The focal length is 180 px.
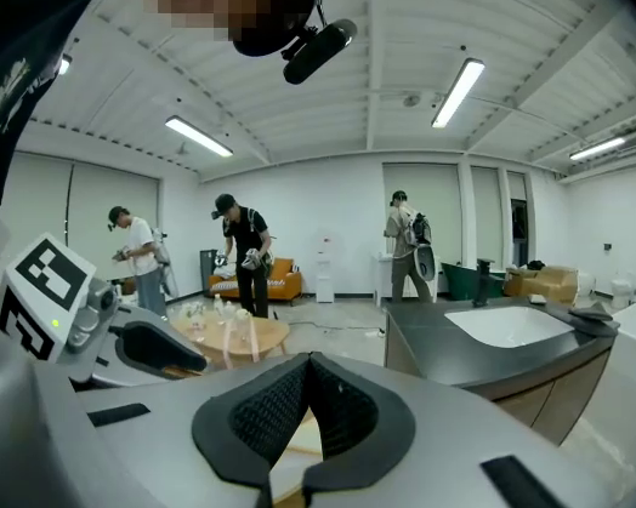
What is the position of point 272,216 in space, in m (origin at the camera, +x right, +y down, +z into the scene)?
(-0.884, -0.744, 3.520)

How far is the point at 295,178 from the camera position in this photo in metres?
3.405

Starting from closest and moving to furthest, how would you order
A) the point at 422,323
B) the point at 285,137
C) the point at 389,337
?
1. the point at 422,323
2. the point at 389,337
3. the point at 285,137

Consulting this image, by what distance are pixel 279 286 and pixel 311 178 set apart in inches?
80.89

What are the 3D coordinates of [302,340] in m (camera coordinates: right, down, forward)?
(-0.157, 0.912, 1.818)

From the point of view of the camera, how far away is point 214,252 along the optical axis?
3569 mm

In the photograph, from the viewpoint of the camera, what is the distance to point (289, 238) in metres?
3.469

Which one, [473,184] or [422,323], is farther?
[473,184]

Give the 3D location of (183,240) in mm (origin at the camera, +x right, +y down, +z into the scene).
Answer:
(-2837, -322, 3380)

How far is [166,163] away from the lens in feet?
9.453

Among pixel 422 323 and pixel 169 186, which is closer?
pixel 422 323

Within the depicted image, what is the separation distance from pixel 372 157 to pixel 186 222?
3965 mm

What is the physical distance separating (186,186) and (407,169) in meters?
4.514

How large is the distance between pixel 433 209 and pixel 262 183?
3300 millimetres

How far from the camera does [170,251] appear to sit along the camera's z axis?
3.060m

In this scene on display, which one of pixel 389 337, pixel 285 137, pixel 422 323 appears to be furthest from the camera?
pixel 285 137

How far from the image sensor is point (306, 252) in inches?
134.56

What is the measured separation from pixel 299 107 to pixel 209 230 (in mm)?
3137

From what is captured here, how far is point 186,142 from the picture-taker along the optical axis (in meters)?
2.463

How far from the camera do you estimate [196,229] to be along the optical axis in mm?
3690

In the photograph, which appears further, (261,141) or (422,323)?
(261,141)

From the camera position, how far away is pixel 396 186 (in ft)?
10.303

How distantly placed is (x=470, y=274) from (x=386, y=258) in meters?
1.306
